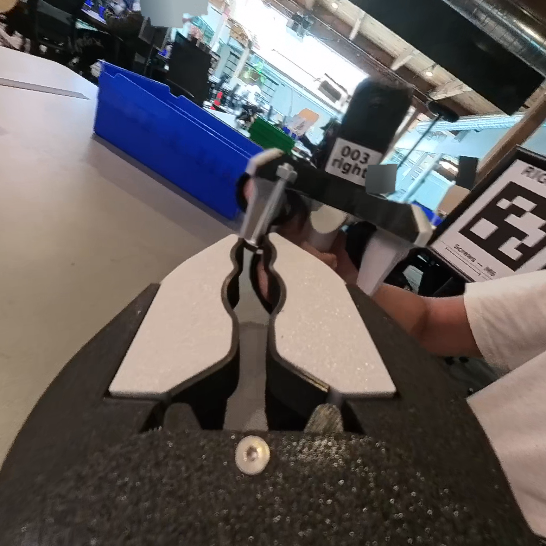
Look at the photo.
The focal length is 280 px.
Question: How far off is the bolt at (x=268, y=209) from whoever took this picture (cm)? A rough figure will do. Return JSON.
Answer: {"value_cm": 15}

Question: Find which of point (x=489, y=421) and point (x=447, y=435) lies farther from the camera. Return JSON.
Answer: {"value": "point (x=489, y=421)"}

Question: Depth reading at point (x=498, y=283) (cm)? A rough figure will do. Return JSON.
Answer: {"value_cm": 41}

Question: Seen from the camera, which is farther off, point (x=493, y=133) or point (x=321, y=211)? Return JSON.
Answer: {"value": "point (x=493, y=133)"}

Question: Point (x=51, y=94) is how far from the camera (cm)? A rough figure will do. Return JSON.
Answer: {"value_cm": 46}

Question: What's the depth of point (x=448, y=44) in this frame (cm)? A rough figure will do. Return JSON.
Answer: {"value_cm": 337}

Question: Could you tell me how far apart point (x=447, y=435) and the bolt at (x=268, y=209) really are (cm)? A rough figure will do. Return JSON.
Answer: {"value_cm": 12}

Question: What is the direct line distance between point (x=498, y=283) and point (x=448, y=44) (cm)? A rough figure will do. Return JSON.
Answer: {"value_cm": 441}

